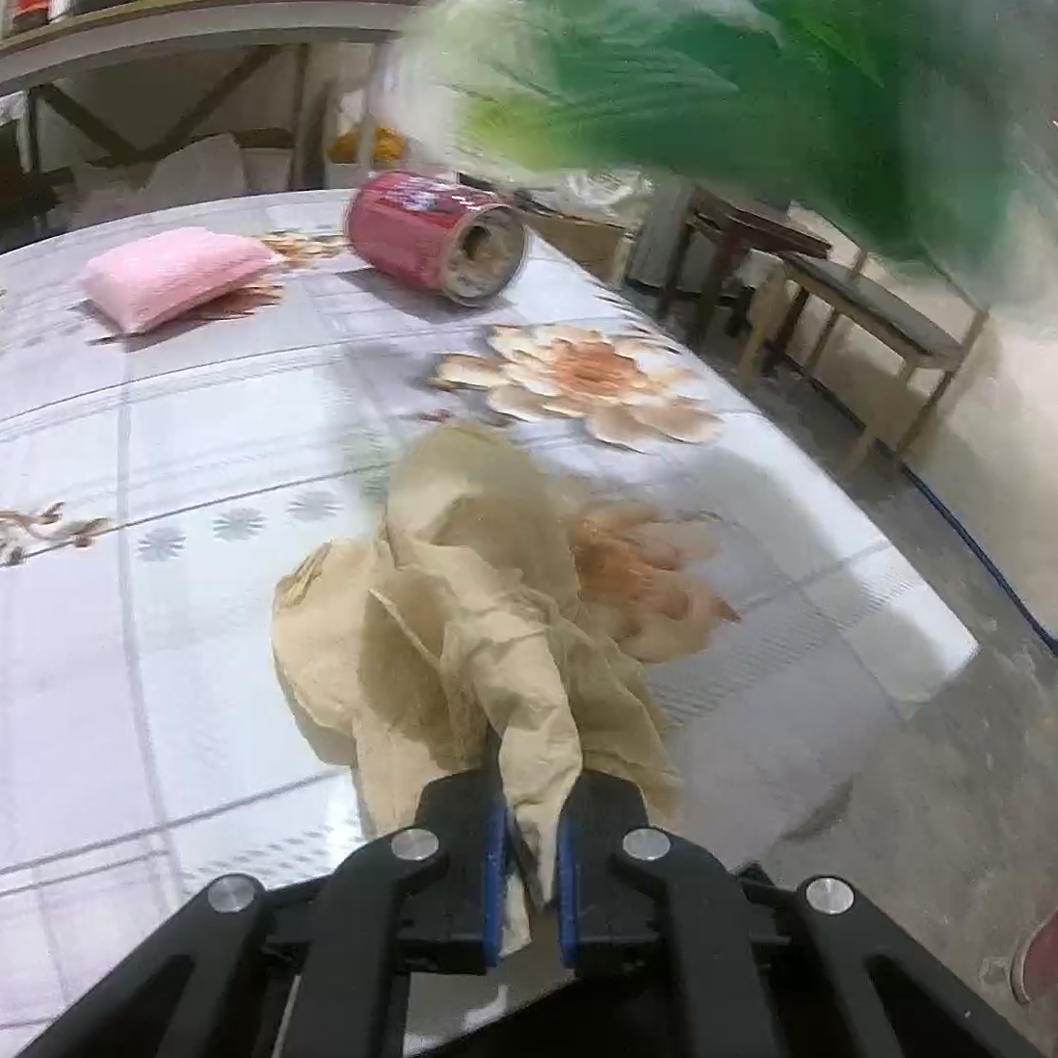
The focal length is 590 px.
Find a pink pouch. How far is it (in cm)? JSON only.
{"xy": [151, 280], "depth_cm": 21.1}
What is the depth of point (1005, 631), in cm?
103.2
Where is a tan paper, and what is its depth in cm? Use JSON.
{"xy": [430, 632], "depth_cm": 11.3}
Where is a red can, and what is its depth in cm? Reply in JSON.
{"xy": [440, 237], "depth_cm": 24.8}
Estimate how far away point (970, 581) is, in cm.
111.6
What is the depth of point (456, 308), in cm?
29.1
